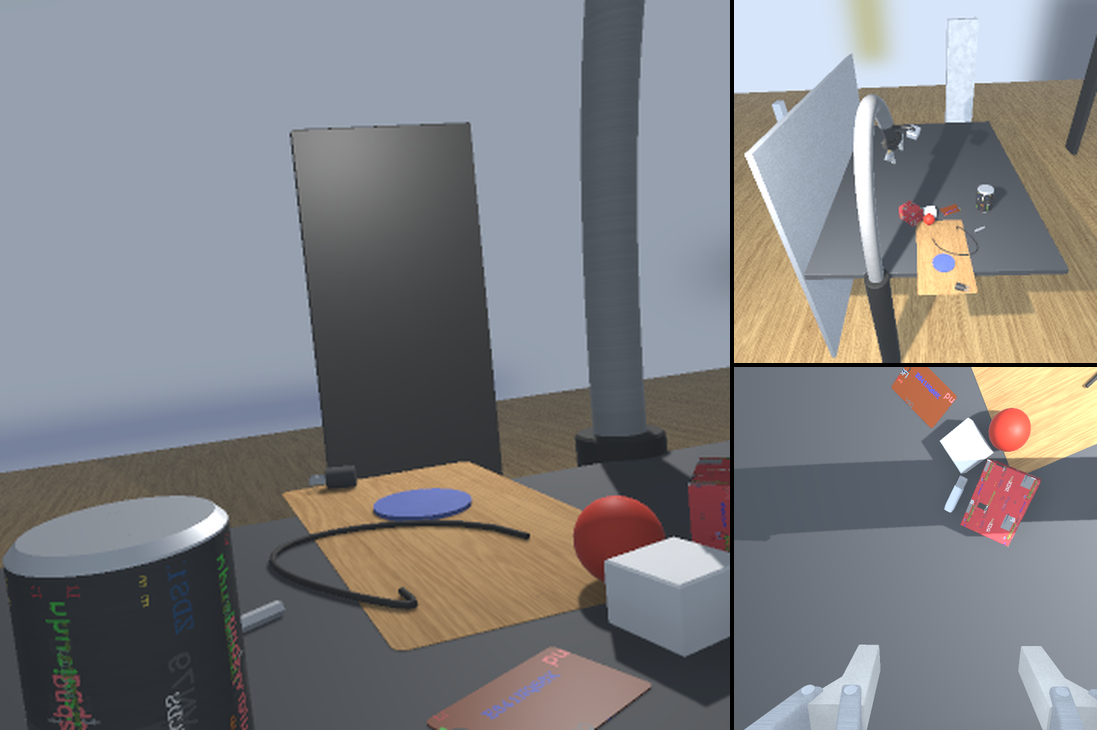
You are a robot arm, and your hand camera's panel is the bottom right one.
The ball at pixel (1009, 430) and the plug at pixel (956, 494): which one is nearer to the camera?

the ball

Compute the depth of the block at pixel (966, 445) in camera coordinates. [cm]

38.5cm

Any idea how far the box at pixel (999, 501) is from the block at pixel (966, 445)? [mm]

87mm

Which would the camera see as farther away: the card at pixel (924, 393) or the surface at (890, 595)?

the surface at (890, 595)

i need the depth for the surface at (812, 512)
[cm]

54.7cm

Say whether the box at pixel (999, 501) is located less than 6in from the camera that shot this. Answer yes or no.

no

